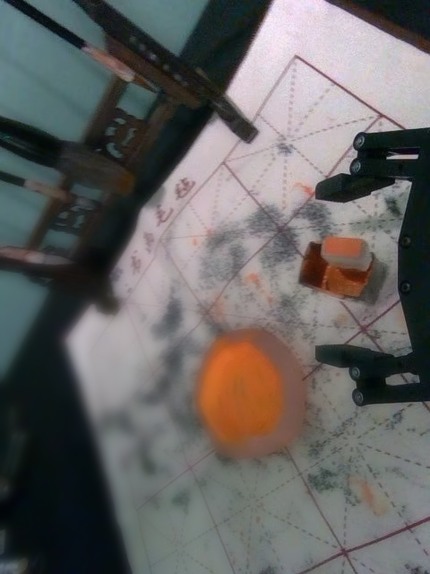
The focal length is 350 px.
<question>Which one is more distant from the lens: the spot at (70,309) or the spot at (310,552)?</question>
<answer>the spot at (70,309)</answer>
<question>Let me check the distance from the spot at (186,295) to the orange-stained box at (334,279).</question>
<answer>16.7 centimeters</answer>
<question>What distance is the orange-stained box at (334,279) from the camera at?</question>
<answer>20.3 centimeters</answer>
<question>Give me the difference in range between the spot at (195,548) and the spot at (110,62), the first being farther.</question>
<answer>5.3 centimeters</answer>
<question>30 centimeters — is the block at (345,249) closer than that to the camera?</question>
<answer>yes</answer>
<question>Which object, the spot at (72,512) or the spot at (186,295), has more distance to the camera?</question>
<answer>the spot at (72,512)</answer>
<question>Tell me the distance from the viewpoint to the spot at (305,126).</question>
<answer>26.7 centimeters</answer>
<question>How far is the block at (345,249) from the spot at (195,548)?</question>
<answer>28.3 centimeters</answer>
